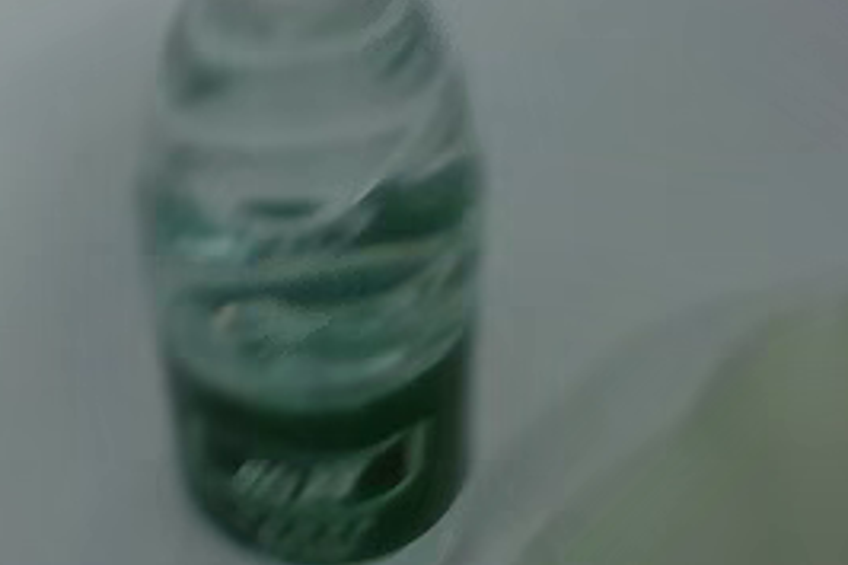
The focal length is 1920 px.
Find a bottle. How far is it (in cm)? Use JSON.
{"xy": [314, 164], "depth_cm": 29.6}
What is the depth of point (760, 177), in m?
0.47
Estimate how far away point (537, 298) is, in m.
0.45
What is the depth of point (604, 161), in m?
0.47
